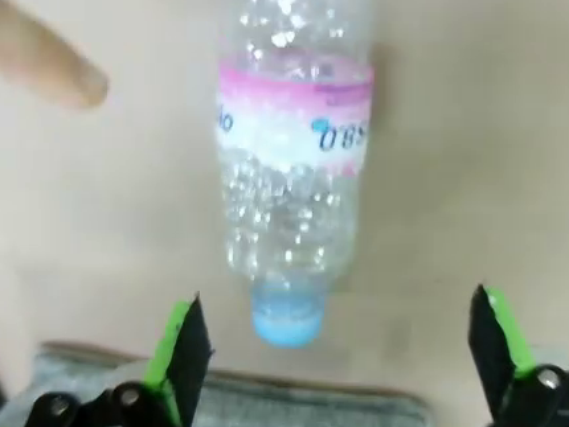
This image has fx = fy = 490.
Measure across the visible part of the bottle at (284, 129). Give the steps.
Physical size ≈ 5.3 cm
Opposite edges: (217, 125), (368, 136)
Size in pixels = √((368 − 217)² + (136 − 125)²) = 151 px
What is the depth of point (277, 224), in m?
0.178
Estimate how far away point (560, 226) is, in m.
0.211
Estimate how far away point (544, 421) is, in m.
0.078
